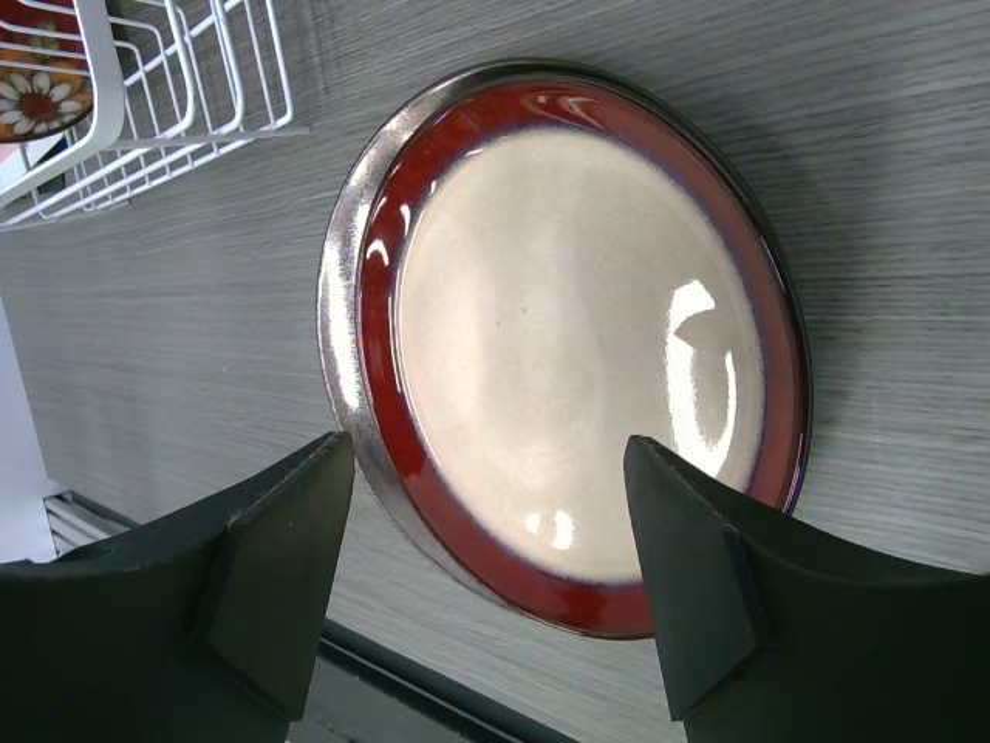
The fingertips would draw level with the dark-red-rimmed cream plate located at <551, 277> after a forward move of 3.4 inches.
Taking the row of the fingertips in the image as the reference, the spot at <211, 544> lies below it.
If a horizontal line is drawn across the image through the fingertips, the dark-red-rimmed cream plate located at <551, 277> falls above it.
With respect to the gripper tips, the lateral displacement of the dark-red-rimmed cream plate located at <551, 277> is 0.9 inches right.
